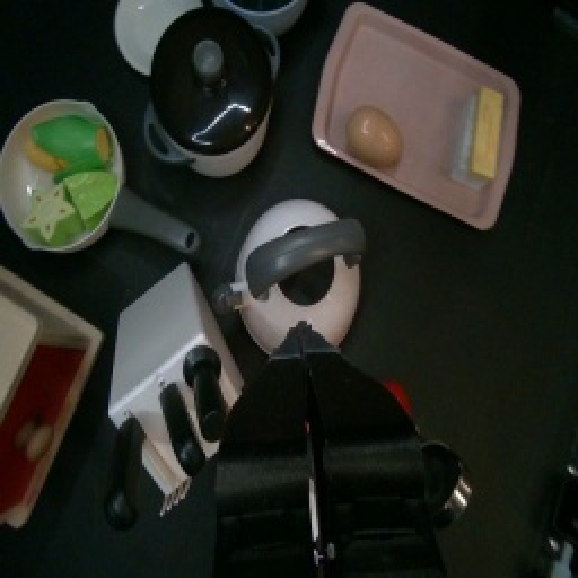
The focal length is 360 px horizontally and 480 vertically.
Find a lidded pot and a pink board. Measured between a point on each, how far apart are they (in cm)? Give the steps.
Lidded pot: at (215, 91), depth ≈ 33.4 cm
Pink board: at (418, 91), depth ≈ 41.1 cm
Difference across the image ≈ 22.3 cm
Depth difference = 41.1 - 33.4 = 7.7 cm
Total distance = √(difference across the image² + depth difference²) = √(22.3² + 7.7²) = 23.6 cm
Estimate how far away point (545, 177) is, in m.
0.41
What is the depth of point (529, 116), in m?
0.42
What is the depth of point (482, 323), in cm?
37.9
